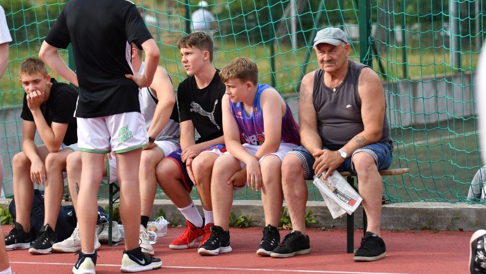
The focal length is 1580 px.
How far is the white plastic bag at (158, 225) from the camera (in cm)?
1164.1
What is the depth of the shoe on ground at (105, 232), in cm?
1118.7
